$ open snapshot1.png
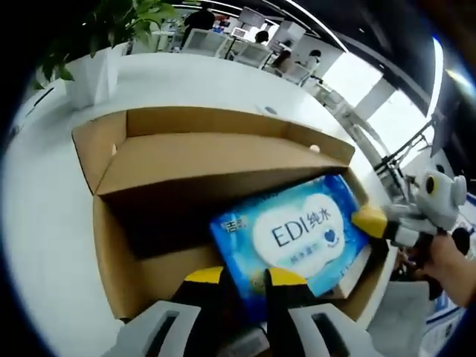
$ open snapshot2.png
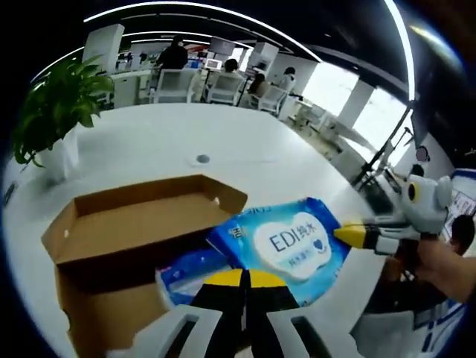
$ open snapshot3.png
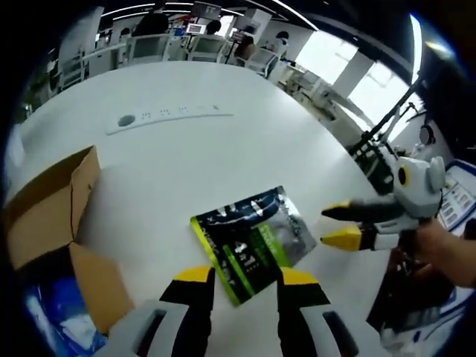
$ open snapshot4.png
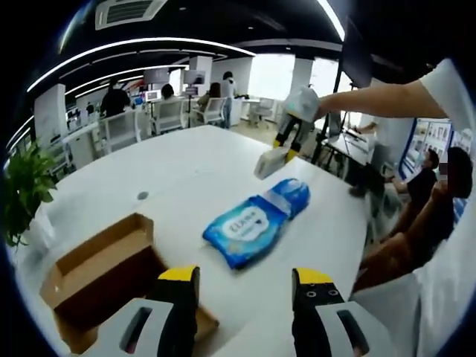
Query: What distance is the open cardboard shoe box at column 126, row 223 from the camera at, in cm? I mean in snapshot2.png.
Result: 19.6 centimetres
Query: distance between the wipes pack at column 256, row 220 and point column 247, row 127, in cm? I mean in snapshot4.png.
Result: 403.1 centimetres
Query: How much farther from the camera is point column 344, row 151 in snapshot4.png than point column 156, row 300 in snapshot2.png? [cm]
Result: 55.6 centimetres
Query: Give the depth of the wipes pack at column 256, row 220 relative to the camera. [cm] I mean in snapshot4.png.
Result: 34.2 centimetres
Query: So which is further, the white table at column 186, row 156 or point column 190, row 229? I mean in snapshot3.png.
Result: the white table at column 186, row 156
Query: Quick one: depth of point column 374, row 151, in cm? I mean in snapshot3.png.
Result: 54.2 centimetres
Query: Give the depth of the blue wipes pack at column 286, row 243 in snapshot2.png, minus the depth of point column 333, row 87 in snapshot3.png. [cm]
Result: -311.8 centimetres
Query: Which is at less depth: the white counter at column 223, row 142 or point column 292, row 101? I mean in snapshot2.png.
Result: the white counter at column 223, row 142
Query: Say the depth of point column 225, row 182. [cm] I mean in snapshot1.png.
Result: 10.6 centimetres
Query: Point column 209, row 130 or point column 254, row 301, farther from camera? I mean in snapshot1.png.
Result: point column 209, row 130
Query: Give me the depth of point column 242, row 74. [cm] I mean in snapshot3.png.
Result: 63.8 centimetres
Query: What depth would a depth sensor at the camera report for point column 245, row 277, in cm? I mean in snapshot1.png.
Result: 10.8 centimetres
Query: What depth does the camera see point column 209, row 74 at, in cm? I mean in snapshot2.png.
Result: 239.8 centimetres
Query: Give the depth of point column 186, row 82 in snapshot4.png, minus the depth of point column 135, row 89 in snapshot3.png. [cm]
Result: 232.7 centimetres
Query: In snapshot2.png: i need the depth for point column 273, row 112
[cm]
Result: 283.2 centimetres
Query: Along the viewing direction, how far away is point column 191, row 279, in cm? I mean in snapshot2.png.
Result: 17.6 centimetres
